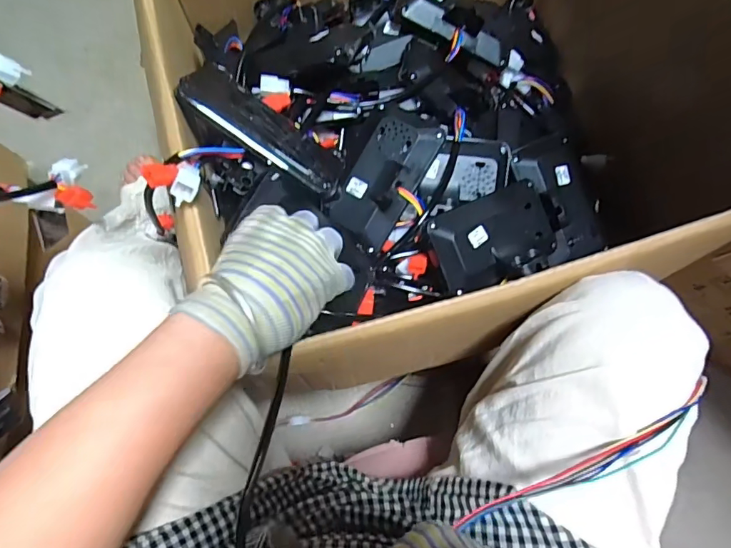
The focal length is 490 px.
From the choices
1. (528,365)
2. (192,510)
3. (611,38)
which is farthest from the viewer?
(611,38)

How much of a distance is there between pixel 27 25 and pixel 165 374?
94.3 cm

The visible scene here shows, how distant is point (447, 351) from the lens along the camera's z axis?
0.526 m

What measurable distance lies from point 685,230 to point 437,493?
11.75 inches

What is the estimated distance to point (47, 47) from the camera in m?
0.880

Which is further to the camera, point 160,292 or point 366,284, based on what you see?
point 366,284

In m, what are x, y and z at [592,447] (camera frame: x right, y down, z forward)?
(0.156, 0.119, 0.337)

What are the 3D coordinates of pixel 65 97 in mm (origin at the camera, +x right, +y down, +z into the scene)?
(-552, -325, 880)

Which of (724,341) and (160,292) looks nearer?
(160,292)

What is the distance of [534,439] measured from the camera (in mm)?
360

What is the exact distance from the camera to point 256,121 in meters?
0.454

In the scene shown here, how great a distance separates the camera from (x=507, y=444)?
1.223 ft

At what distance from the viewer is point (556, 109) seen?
72.2 cm

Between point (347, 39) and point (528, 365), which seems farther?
point (347, 39)

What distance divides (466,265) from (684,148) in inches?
12.27

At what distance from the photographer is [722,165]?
1.766 ft

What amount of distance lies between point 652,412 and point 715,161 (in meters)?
0.353

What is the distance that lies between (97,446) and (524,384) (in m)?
0.298

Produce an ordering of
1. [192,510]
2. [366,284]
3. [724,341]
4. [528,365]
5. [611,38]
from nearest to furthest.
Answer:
[192,510]
[528,365]
[366,284]
[611,38]
[724,341]

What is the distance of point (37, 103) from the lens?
1.584 feet

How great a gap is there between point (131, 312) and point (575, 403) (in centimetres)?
35.4

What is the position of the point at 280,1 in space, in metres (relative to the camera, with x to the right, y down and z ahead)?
(-0.104, -0.336, 0.594)

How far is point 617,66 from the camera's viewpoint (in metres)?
0.646
